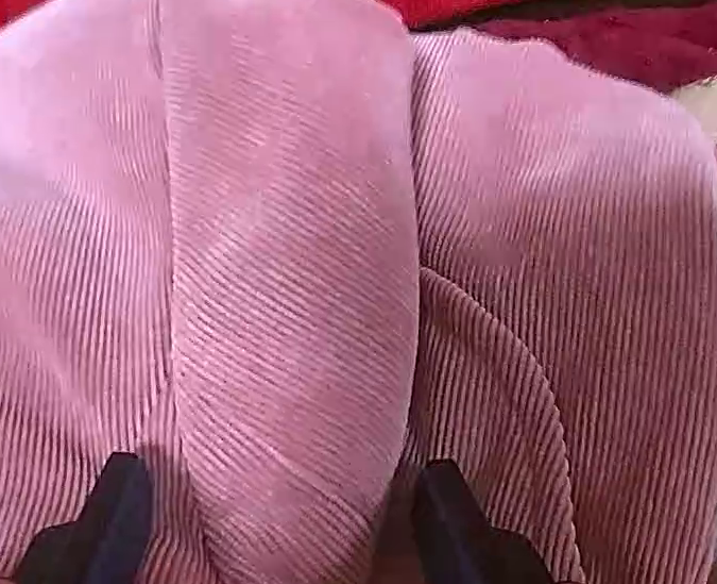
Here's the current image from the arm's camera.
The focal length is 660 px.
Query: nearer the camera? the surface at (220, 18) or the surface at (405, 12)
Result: The surface at (220, 18)
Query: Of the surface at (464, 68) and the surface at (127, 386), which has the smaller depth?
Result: The surface at (127, 386)
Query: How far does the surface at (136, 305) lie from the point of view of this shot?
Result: 12.0cm
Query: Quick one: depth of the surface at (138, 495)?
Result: 9.8cm
